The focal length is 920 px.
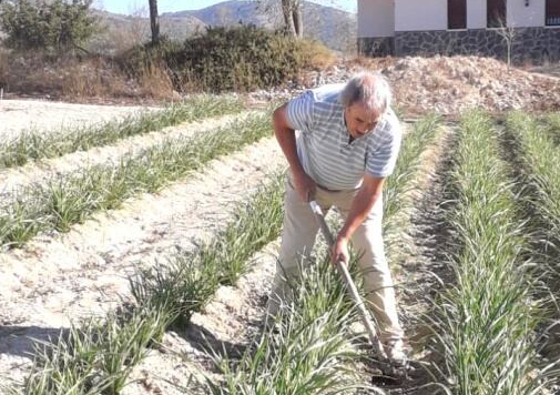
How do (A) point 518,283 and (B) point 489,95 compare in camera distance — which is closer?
(A) point 518,283

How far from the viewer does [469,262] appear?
16.4 ft

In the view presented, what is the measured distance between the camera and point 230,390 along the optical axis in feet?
11.0

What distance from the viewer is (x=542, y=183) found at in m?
7.64

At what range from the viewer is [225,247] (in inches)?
215

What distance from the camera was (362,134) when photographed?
13.6 ft

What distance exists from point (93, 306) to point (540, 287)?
2.46 metres

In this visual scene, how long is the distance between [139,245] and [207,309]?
186 centimetres

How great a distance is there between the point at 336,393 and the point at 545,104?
1692 centimetres

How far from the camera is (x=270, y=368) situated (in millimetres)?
3712

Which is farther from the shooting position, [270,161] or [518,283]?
[270,161]

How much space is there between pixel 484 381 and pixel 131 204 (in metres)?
4.64

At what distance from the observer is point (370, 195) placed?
13.7 feet

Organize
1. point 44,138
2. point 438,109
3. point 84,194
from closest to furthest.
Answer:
point 84,194
point 44,138
point 438,109

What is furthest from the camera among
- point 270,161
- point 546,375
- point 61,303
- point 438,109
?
point 438,109

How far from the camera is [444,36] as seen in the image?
27.5 metres

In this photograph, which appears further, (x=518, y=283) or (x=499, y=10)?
(x=499, y=10)

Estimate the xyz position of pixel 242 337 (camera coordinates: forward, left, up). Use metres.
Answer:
(4.88, 0.19, -0.72)

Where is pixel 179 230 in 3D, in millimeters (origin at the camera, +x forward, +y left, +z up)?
(7299, 771, -247)

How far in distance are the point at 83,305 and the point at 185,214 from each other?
2.70 metres

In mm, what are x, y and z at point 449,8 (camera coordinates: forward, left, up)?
(27873, -5227, 5838)

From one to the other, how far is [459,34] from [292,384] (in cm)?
2519

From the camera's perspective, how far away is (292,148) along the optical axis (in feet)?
14.6
